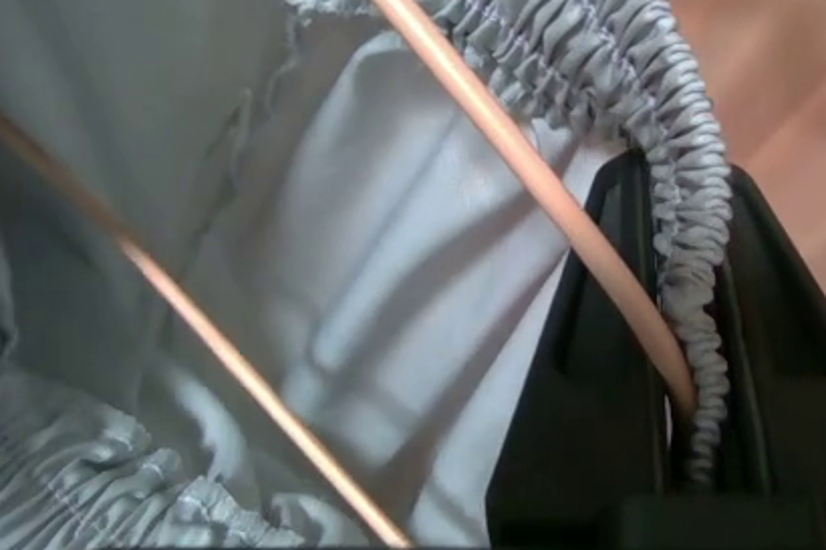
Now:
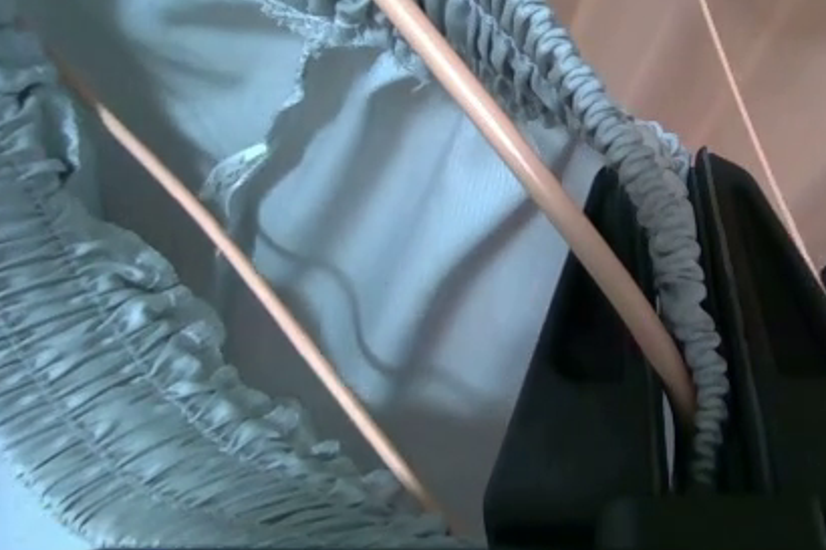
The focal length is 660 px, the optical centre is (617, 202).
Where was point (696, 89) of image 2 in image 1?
out of view
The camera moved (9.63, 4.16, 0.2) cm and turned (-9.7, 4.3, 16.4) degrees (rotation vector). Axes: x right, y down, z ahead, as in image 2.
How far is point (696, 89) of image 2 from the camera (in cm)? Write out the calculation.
In image 1: out of view, so can't triangulate
Depth by eye ~ 75.5 cm
